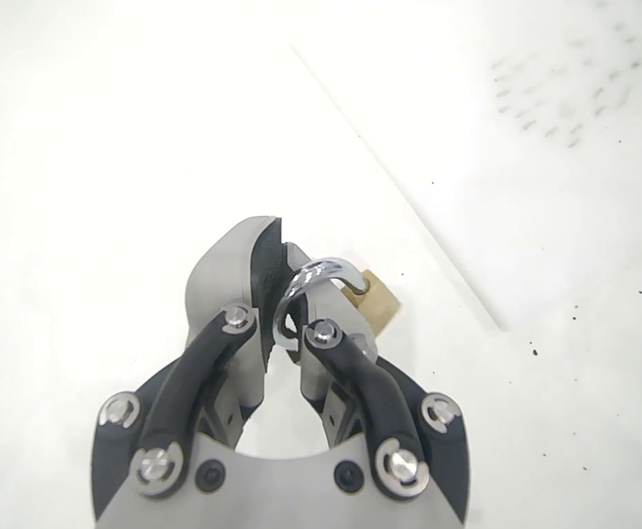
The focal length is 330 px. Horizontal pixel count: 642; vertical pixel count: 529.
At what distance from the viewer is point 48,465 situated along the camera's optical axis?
6.68 inches

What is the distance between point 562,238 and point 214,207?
180 mm

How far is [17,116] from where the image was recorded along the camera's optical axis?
7.45 inches

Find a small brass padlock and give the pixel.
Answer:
(377, 301)

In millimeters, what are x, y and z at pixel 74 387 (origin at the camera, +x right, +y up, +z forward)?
(-140, -71, 173)

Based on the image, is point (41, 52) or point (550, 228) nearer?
point (550, 228)

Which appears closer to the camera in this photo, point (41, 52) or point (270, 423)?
point (270, 423)

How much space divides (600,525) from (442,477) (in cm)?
16.0

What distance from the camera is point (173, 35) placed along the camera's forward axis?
19.0 cm

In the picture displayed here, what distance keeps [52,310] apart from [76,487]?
101mm

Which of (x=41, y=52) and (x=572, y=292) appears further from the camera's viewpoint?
(x=41, y=52)

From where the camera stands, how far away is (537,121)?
17.5 centimetres

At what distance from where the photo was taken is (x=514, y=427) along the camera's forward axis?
166 mm

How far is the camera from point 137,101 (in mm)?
187

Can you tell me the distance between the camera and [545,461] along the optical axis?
0.538ft

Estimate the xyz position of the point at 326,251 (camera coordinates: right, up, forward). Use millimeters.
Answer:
(3, 7, 175)

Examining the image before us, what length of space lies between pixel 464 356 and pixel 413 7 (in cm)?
19.5

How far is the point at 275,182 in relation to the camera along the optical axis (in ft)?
0.587
